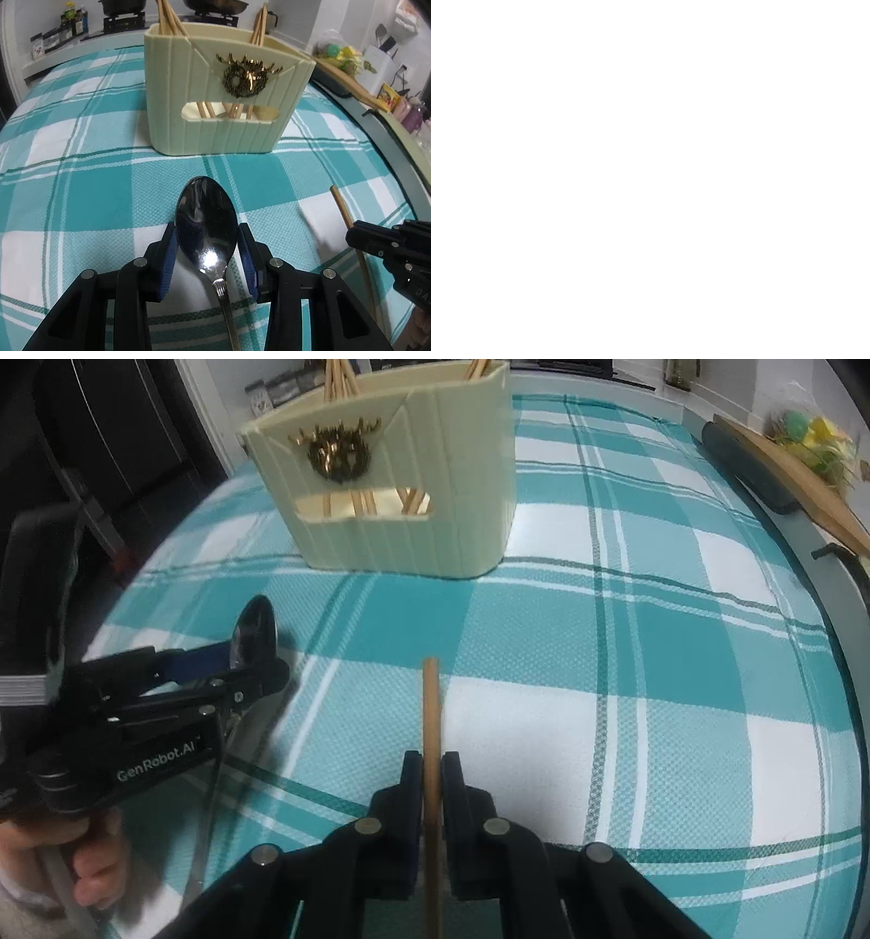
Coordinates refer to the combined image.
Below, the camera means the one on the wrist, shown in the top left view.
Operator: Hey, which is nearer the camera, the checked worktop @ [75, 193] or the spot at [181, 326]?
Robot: The spot at [181, 326].
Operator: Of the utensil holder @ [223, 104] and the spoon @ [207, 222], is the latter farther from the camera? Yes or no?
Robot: No.
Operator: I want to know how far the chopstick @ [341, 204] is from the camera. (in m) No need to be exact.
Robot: 0.13 metres.
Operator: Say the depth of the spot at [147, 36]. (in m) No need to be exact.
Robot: 0.10 metres.
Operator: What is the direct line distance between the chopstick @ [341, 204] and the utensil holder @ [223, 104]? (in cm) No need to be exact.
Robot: 14 centimetres.
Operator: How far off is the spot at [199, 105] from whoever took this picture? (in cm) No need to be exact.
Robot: 16 centimetres.
